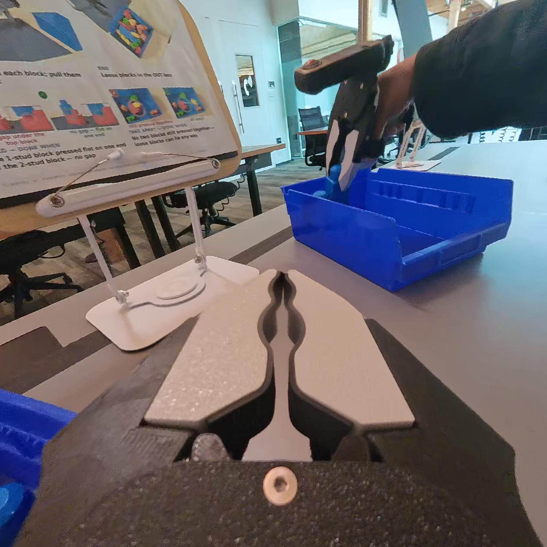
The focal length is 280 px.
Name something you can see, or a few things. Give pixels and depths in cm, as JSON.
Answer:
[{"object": "white stand", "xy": [154, 306], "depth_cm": 40.8}, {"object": "instruction sheet", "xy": [78, 68], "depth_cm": 32.2}, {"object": "grey table", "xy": [493, 356], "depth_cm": 24.3}, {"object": "blue block", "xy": [331, 187], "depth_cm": 47.2}]

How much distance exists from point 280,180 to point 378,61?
4.800 m

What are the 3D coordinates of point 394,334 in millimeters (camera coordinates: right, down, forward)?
(131, 67, 289)

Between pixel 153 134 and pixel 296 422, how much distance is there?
38.8 cm

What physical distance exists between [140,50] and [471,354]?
497 mm

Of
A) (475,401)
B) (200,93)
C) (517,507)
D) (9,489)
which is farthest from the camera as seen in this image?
(200,93)

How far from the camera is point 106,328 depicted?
374 mm

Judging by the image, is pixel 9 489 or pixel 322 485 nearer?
pixel 322 485

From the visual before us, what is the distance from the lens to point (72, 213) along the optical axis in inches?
12.12

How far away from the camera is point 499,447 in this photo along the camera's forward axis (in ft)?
0.557

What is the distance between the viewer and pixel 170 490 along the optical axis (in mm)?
46

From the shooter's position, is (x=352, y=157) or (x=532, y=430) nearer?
(x=532, y=430)

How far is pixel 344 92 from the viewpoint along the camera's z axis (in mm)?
411

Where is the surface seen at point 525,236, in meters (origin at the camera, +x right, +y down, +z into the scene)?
(0.413, -0.057, 0.442)

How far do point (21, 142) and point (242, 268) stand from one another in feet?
0.955

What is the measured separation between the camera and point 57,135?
0.303m

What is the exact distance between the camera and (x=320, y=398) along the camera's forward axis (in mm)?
66

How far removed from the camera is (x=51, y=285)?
1.970 m
